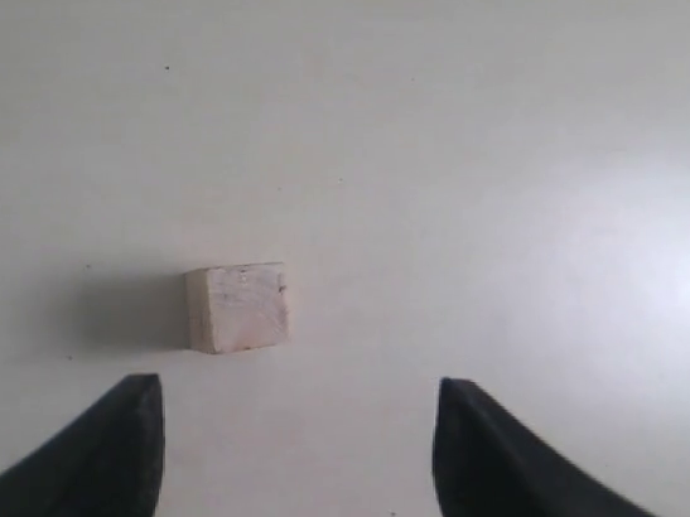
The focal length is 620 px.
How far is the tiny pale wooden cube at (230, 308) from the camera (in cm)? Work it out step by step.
Physical size ≈ 4.8 cm
Opposite edges: (189, 312), (285, 305)
Size in the image = √((285 − 189)² + (312 − 305)²) = 96 px
Depth = focal length × physical size ÷ size in the image = 620 × 4.8 ÷ 96 = 31.0 cm
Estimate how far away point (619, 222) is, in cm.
45.4
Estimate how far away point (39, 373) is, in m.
0.28
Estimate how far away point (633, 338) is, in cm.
44.8
